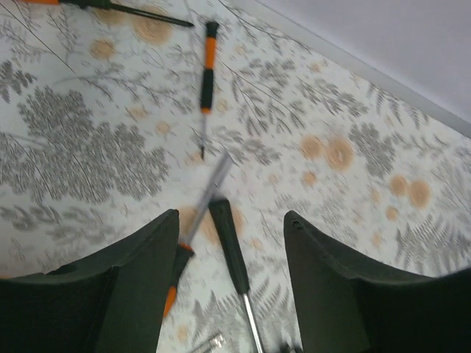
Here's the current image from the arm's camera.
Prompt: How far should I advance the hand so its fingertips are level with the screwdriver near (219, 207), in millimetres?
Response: 88 mm

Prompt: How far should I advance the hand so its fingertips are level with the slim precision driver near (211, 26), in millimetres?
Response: 231 mm

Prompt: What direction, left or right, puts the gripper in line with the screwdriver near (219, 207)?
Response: left

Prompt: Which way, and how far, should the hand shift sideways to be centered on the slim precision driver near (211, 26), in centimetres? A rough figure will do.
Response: left 2 cm

